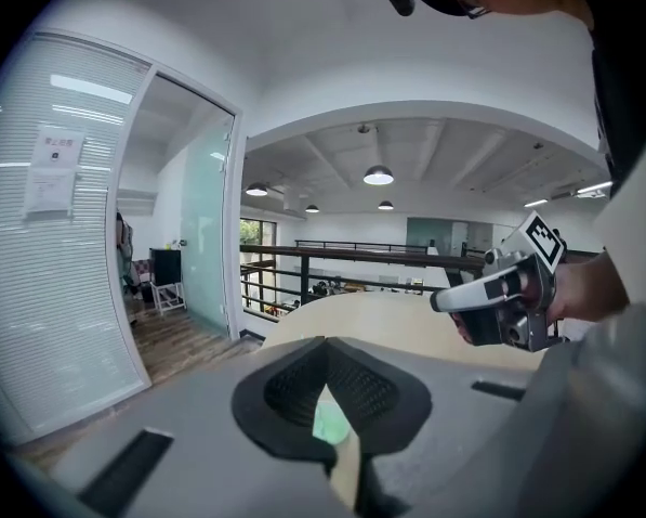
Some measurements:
- depth of the spot at pixel <295, 115>
[A] 0.6 ft
[B] 1.1 ft
[C] 2.1 ft
[D] 4.0 ft
- [D] 4.0 ft
- What distance separates the spot at pixel <382, 297> from the camera?
[A] 2.8 ft
[B] 4.7 ft
[C] 1.0 ft
[D] 1.7 ft
- [A] 2.8 ft
- please estimate depth for the spot at pixel <274, 157>
[A] 7.6 ft
[B] 14.2 ft
[C] 4.0 ft
[D] 26.7 ft
- [B] 14.2 ft
- the spot at pixel <179, 246> further than 3 ft from cam
[A] No
[B] Yes
- [B] Yes
- Would the spot at pixel <457, 159> be more than 8 ft from the camera in this shot?
[A] No
[B] Yes
- [B] Yes
- Range to the spot at pixel <325, 182>?
[A] 82.0 ft
[B] 21.6 ft
[C] 11.1 ft
[D] 42.1 ft
- [B] 21.6 ft
